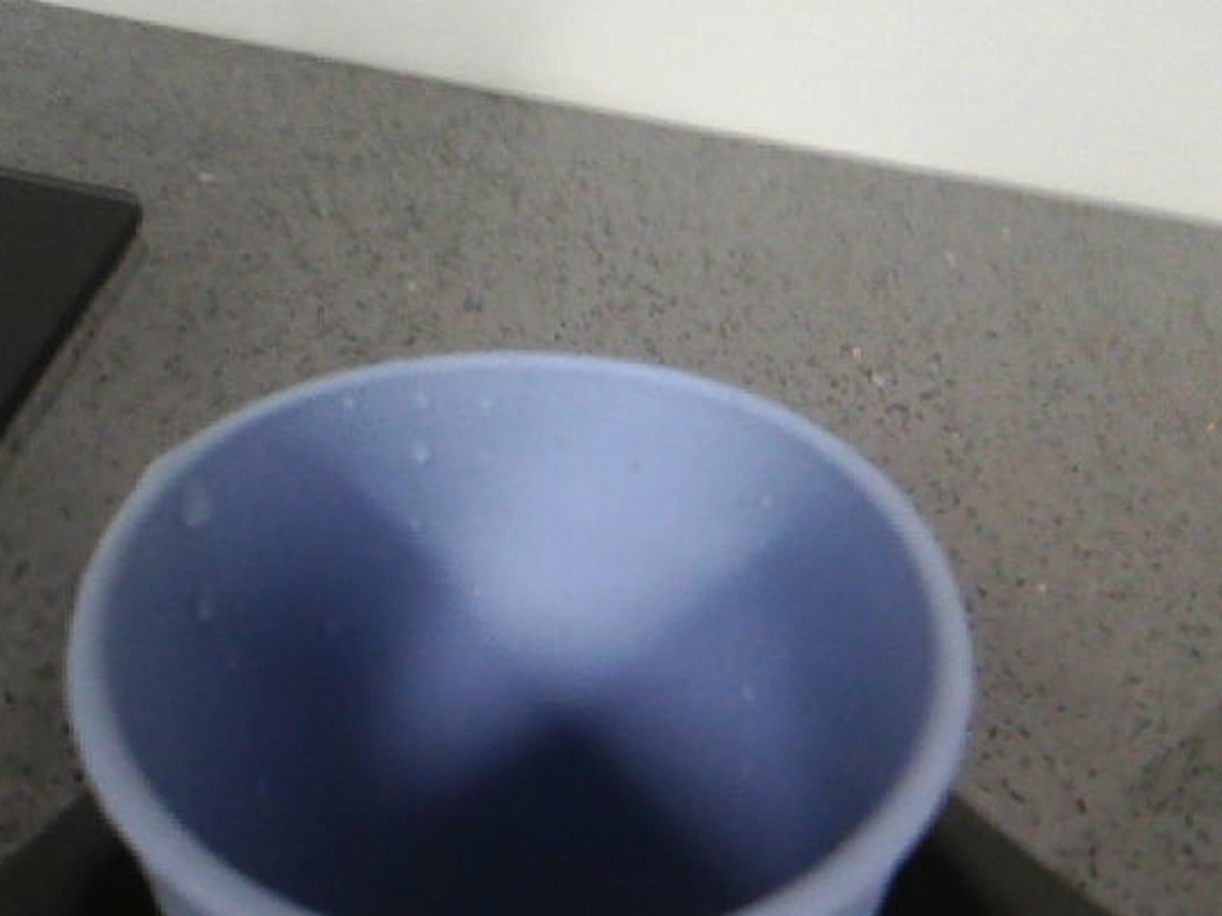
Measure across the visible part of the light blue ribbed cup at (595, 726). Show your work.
Physical size ~ 7.1 cm
Endpoints: (74, 726), (965, 726)
Size in pixels = 965 - 74 = 891 px
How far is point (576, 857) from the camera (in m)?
0.15
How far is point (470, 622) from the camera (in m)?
0.14
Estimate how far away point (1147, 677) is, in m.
0.25
